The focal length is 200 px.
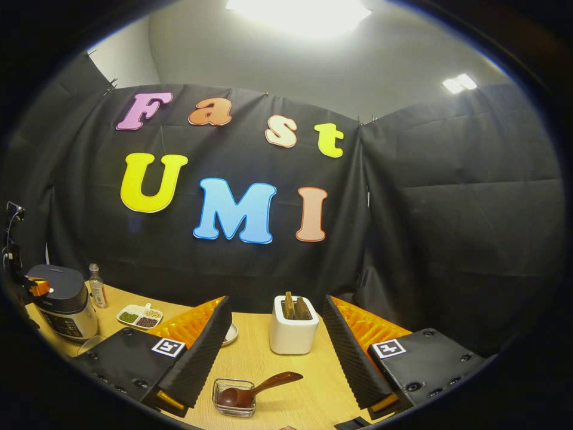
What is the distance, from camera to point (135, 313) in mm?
445

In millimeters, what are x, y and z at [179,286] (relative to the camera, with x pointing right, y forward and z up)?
(-497, 725, -376)

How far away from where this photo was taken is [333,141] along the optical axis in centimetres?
108.3

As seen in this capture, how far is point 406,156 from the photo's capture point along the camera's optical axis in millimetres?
772

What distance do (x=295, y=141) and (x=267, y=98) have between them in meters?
0.390

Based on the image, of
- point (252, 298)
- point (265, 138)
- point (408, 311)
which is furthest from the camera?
point (265, 138)

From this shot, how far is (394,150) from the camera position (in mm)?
848

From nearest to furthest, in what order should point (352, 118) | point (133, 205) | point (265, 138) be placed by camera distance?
point (133, 205) < point (265, 138) < point (352, 118)

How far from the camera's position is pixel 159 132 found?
0.729 m

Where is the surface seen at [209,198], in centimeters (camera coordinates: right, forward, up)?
(-35.2, 81.5, 8.6)

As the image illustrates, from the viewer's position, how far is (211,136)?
83.6 centimetres

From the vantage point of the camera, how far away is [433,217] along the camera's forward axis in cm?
60.3

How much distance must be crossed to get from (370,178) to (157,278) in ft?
4.183

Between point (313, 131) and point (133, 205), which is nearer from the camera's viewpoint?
point (133, 205)

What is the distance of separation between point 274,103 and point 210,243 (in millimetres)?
988

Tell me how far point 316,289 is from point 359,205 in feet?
1.910

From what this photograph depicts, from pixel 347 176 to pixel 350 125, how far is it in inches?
19.20

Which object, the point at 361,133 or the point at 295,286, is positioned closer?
the point at 295,286

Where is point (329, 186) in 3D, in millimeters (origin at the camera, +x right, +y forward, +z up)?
(238, 1031, 179)

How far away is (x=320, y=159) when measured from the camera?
1.039 m

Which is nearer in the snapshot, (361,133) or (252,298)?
(252,298)

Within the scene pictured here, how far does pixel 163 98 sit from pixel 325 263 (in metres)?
1.449

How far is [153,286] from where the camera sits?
675mm
